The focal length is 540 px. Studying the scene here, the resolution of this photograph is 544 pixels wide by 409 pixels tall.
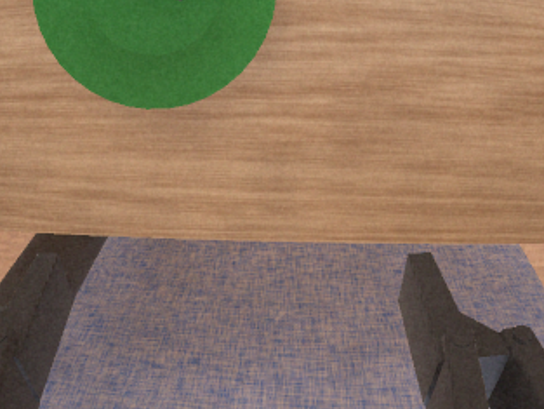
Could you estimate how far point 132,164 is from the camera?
0.461 m

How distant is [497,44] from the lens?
1.289 ft

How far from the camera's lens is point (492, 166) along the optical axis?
44.4cm

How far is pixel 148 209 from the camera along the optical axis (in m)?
0.482

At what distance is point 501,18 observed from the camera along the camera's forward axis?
0.382 m

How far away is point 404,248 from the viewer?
98.7cm

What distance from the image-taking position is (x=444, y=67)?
40.5 centimetres
